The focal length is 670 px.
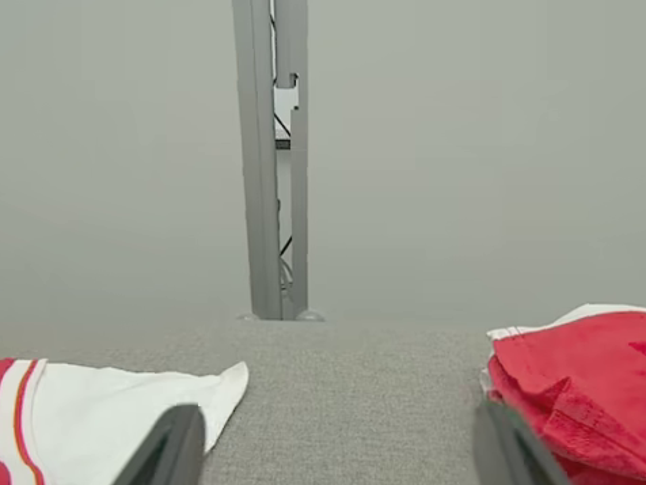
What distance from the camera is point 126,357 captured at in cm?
40.9

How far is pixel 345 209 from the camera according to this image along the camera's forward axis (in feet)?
2.49

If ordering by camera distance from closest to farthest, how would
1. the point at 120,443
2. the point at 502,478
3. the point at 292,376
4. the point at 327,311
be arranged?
1. the point at 502,478
2. the point at 120,443
3. the point at 292,376
4. the point at 327,311

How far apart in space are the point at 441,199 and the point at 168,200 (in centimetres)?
29.8

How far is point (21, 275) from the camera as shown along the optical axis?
2.558 ft

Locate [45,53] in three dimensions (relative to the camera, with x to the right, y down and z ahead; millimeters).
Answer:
(-279, -187, 714)

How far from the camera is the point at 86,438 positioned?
30.9 cm

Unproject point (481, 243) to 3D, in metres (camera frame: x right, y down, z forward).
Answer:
(0.177, 0.002, 0.758)

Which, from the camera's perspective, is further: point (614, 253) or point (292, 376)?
point (614, 253)

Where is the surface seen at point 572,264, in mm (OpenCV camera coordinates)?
(280, 25, 756)

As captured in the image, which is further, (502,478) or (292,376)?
(292,376)

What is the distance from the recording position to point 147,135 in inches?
28.91

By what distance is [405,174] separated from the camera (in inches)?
29.27

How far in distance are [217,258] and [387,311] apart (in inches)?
8.10

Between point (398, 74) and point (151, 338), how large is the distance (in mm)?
409

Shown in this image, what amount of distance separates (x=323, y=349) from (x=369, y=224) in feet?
1.14

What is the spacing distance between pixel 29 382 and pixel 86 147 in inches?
16.91

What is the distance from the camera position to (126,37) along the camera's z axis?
709 millimetres

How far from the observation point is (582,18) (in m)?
0.69

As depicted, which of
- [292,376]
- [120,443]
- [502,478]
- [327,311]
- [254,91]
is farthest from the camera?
[327,311]

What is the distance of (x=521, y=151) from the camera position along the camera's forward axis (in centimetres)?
72.6

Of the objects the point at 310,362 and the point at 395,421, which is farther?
the point at 310,362

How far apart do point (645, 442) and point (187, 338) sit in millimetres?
286
